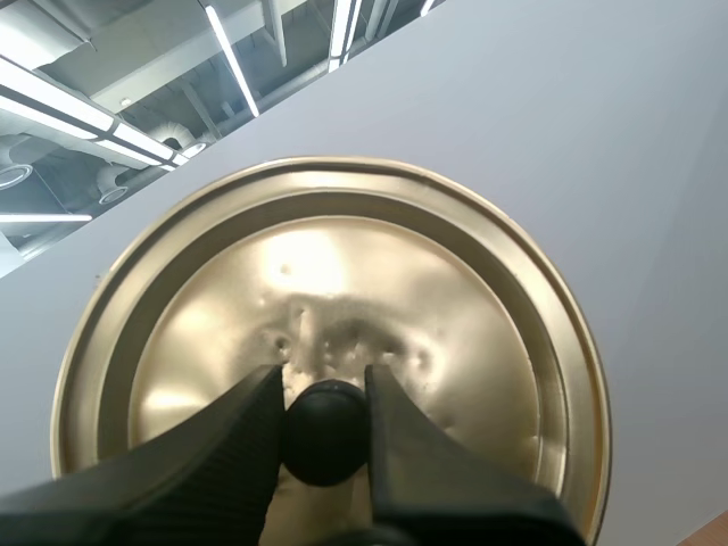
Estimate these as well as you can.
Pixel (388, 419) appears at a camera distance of 9 cm.
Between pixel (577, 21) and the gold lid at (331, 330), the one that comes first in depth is the gold lid at (331, 330).
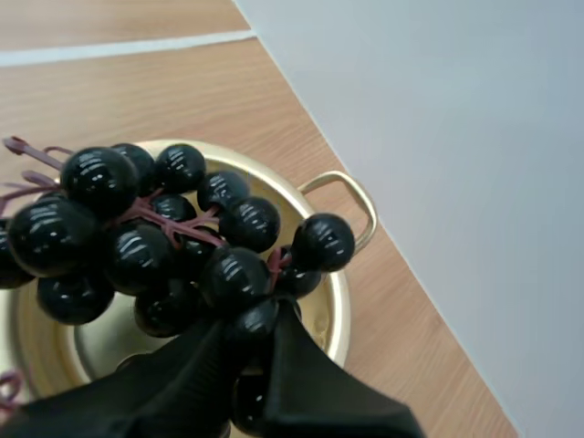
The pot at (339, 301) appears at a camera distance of 19 cm.
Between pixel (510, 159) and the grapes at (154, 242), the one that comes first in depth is the grapes at (154, 242).
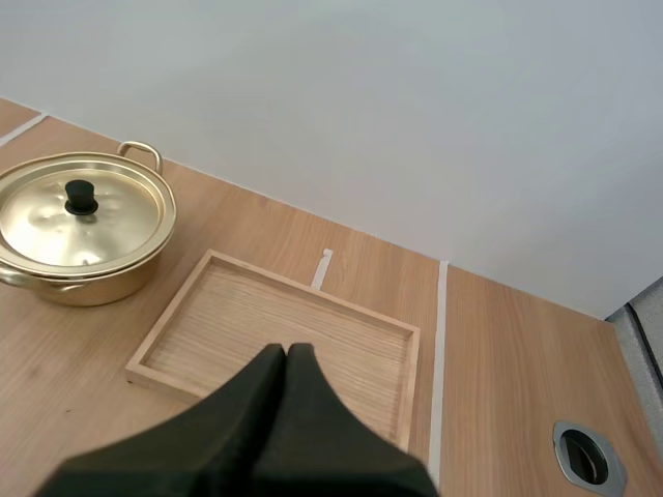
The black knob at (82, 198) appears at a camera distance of 37 cm.
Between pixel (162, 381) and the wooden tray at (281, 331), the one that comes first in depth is pixel (162, 381).
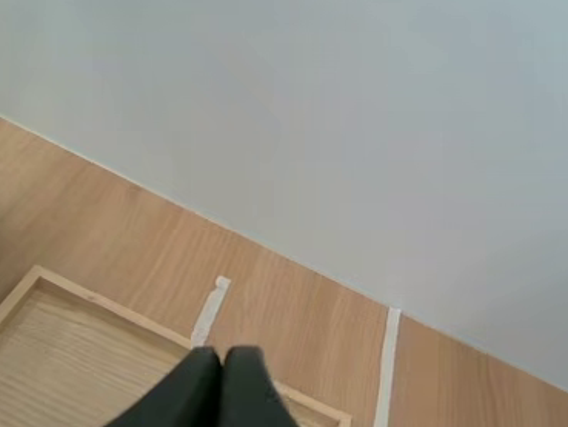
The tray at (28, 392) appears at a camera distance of 39 cm.
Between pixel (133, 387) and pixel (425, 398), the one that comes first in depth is pixel (133, 387).
